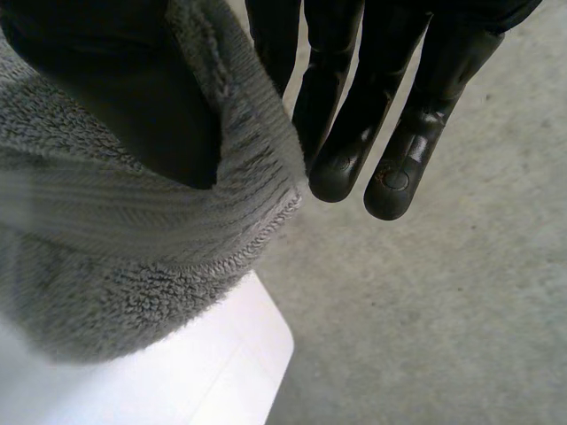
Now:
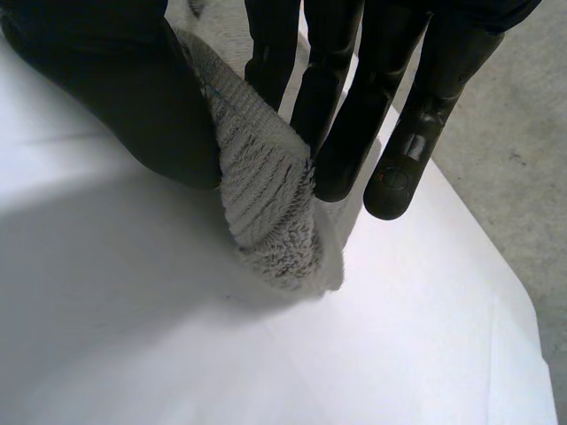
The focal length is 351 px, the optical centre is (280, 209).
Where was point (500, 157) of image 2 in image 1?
[273, 235]
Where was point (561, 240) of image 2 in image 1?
[311, 297]
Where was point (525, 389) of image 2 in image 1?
[240, 407]
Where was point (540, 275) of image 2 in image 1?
[301, 322]
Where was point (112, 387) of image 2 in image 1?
out of view
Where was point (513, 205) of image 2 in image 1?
[283, 271]
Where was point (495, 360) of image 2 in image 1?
[217, 388]
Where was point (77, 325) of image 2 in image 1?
out of view
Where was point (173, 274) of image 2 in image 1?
out of view
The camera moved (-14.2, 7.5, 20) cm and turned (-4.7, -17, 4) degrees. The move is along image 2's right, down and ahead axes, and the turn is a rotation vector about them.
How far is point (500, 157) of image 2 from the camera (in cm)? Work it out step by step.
Same point in image 1: (273, 235)
Lens distortion: small
With the camera's turn undone = (273, 235) rotated by (4.7, 17, -4) degrees = (380, 203)
Shift in x = 380 - 500 = -120 px
Pixels from centre = 380 - 280 = 100 px
Depth = (focal length × move right - pixels from centre × move ahead) / shift = (351 × (-14.2) - 100 × 20) / (-120) = (-4984.2 - 2000) / (-120) = -6984.2 / (-120) = 58.2 cm
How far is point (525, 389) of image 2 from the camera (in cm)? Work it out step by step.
Same point in image 1: (240, 407)
Lens distortion: small
With the camera's turn undone = (240, 407) rotated by (4.7, 17, -4) degrees = (357, 372)
Shift in x = 357 - 525 = -168 px
Pixels from centre = 357 - 280 = 77 px
Depth = (focal length × move right - pixels from centre × move ahead) / shift = (351 × (-14.2) - 77 × 20) / (-168) = (-4984.2 - 1540) / (-168) = -6524.2 / (-168) = 38.8 cm
